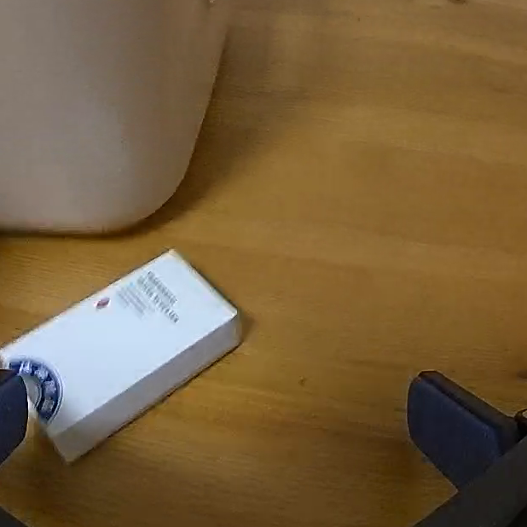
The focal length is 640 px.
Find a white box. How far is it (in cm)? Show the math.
Pixel: (122, 354)
Edges: (90, 295), (158, 402)
Size in the image = √((158 − 90)² + (402 − 295)²) = 127 px
Real size ≈ 3.5 cm
Depth = focal length × real size ÷ size in the image = 640 × 3.5 ÷ 127 = 17.6 cm
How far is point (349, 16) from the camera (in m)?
0.316
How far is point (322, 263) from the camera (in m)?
0.204
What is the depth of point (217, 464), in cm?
15.8
